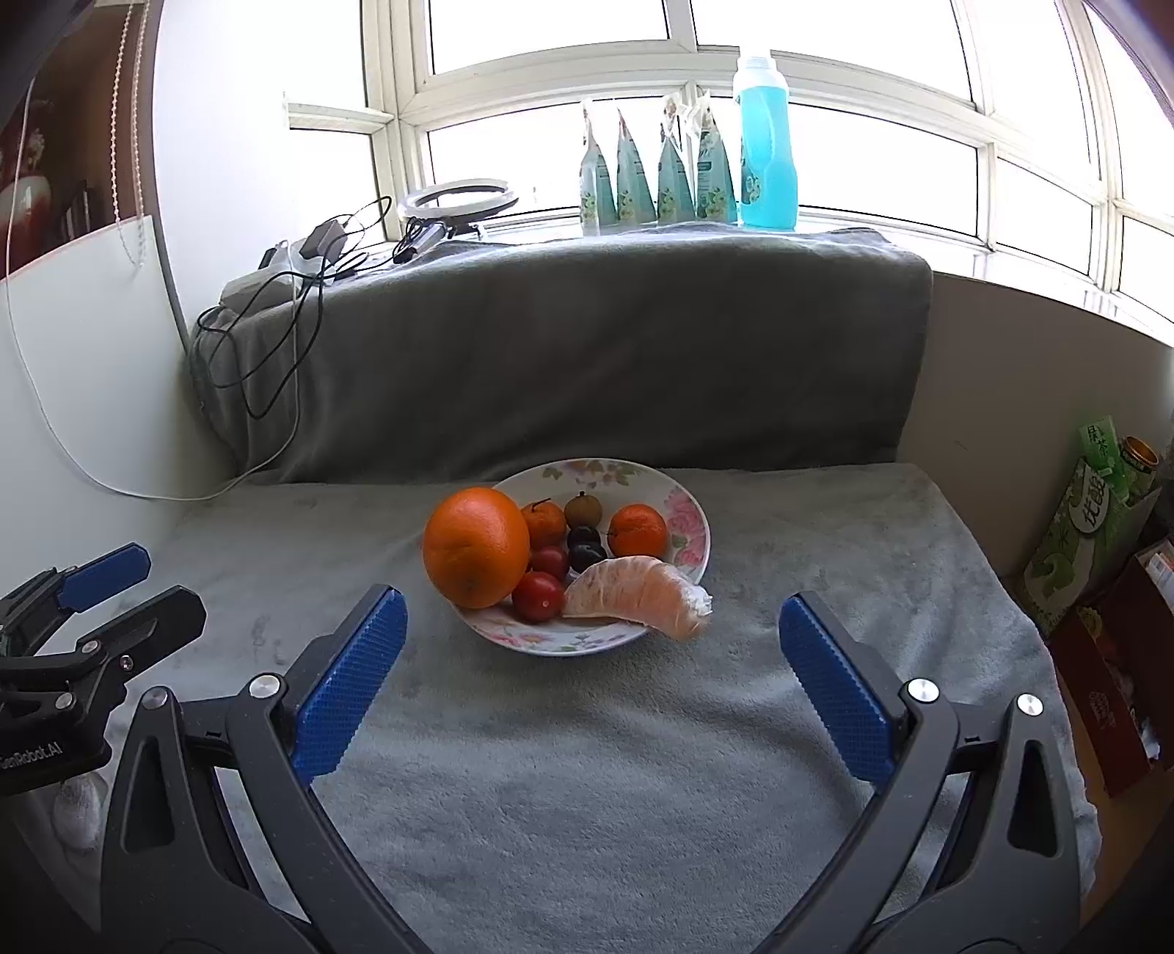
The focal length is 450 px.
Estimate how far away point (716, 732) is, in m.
0.197
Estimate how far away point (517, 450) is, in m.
0.427
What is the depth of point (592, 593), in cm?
26.5
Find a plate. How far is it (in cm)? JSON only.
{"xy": [617, 481], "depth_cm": 35.2}
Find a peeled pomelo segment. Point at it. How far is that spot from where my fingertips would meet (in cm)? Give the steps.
Where the fingertips would meet: pixel (593, 588), depth ~ 12.9 cm
Peeled pomelo segment: pixel (646, 591), depth ~ 23.4 cm
Ahead = object depth - fingertip depth = 23.4 - 12.9 = 10.5 cm
Right of the fingertips ~ 2.9 cm
Down from the fingertips ~ 3.2 cm
Straight-line distance = sqrt(ahead**2 + right**2 + down**2) = sqrt(10.5**2 + 2.9**2 + 3.2**2) = 11.4 cm
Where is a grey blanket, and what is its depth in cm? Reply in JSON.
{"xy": [650, 796], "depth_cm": 17.1}
